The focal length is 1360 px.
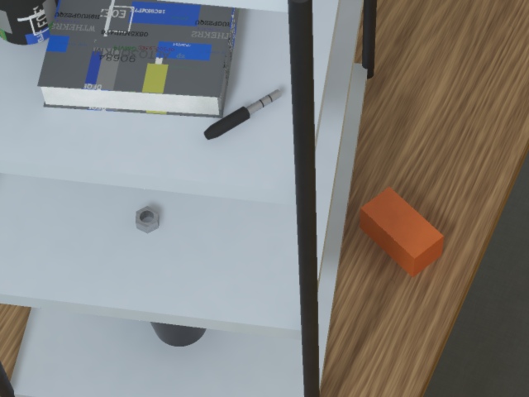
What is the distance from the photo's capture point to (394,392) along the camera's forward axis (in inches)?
52.22

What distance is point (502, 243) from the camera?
2.376 metres

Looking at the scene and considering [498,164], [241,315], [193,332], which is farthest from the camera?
[498,164]

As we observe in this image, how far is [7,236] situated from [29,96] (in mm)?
214

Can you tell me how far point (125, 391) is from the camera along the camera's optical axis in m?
1.320

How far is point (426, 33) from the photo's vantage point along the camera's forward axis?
1574 millimetres

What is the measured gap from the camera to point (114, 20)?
3.301 feet

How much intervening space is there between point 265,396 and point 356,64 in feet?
1.373

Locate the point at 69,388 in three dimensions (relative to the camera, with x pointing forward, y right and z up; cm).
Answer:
(132.5, -19.1, -18.5)

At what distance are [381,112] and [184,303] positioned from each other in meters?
0.464

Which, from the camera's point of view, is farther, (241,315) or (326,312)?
(326,312)

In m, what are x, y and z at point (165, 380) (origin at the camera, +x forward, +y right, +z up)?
(1.325, -0.096, -0.177)

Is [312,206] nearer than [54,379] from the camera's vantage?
Yes

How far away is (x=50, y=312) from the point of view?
1372 mm

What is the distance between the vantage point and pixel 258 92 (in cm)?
99.6

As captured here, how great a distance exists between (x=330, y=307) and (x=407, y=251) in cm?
9.7

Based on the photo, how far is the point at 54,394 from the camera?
1.322 metres

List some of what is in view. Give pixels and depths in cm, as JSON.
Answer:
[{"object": "plug", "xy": [240, 116], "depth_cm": 97.3}]
